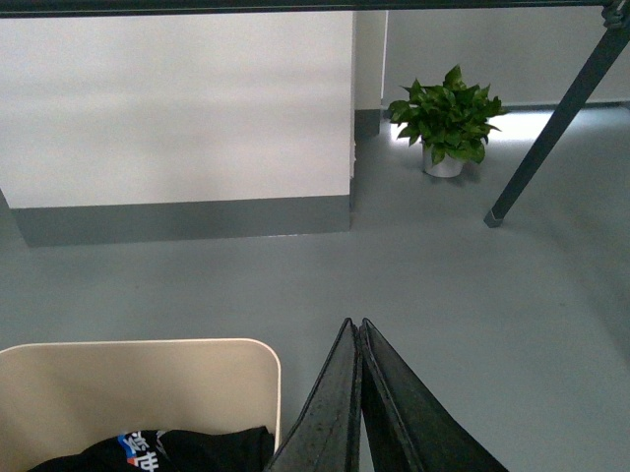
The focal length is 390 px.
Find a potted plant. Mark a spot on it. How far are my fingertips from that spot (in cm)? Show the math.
Where the fingertips would meet: at (346, 328), depth ≈ 10.0 cm
Potted plant: at (445, 123), depth ≈ 130.1 cm
Forward = object depth − fingertip depth = 130.1 − 10.0 = 120.1 cm
Right of the fingertips ≈ 42.5 cm
Down from the fingertips ≈ -41.5 cm
Straight-line distance = √(forward² + right² + down²) = √(120.1² + 42.5² + (-41.5)²) = 134.0 cm
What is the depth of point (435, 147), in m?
1.303
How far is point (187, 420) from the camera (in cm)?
50.4
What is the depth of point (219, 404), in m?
0.489
